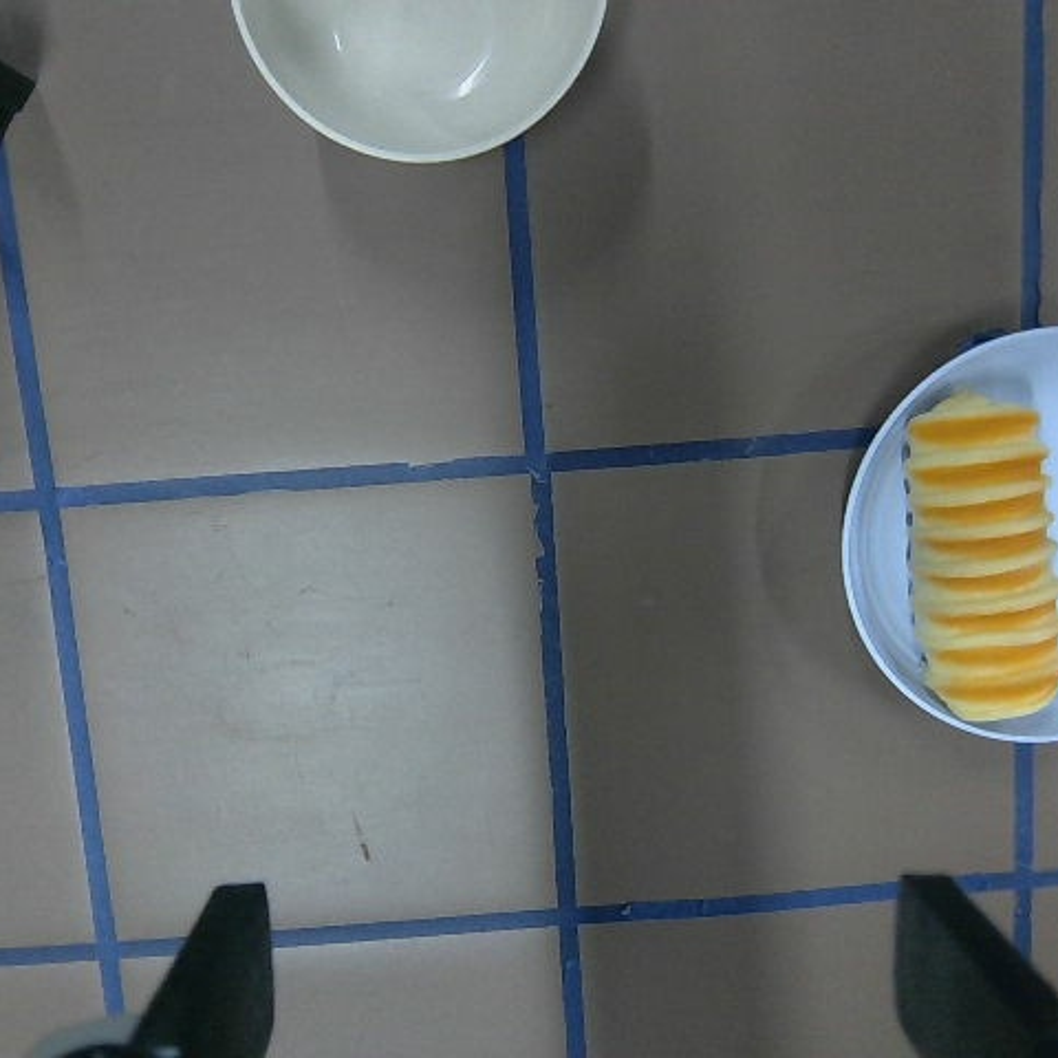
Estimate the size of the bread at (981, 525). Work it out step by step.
Physical size ≈ 15.4 cm
Edges: (969, 392), (999, 719)
Size in pixels = sqrt((999 - 969)^2 + (719 - 392)^2) = 328 px
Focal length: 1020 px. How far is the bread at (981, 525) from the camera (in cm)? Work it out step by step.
Depth = focal length * physical size / size in pixels = 1020 * 15.4 / 328 = 47.9 cm
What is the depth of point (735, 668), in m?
0.516
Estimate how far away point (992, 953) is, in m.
0.121
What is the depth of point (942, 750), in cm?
52.5
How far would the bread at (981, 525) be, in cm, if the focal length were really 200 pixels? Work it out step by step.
Depth = focal length * physical size / size in pixels = 200 * 15.4 / 328 = 9.4 cm
